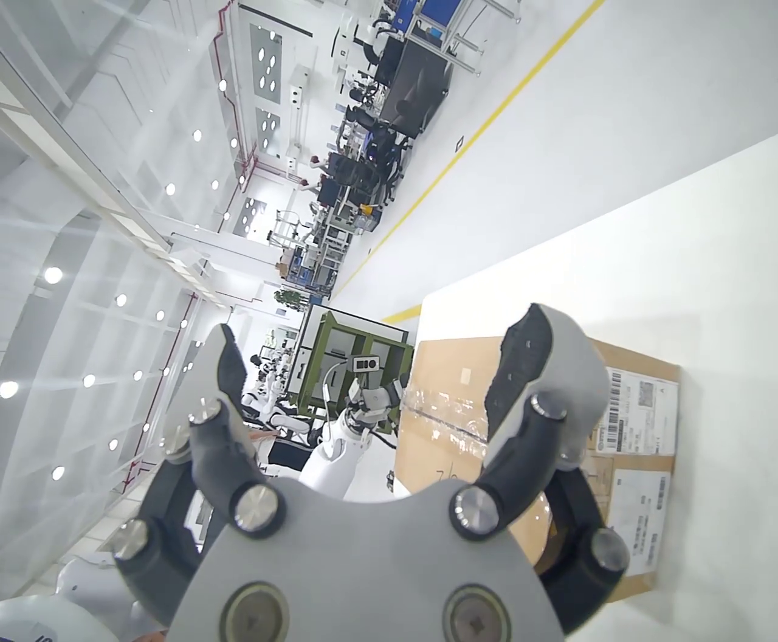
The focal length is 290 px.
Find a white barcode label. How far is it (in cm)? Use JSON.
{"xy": [639, 420], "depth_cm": 25.7}
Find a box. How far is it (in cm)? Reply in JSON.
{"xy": [630, 455], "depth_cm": 25.1}
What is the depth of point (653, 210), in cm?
35.2
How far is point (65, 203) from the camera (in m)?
3.547
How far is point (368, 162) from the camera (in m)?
4.166
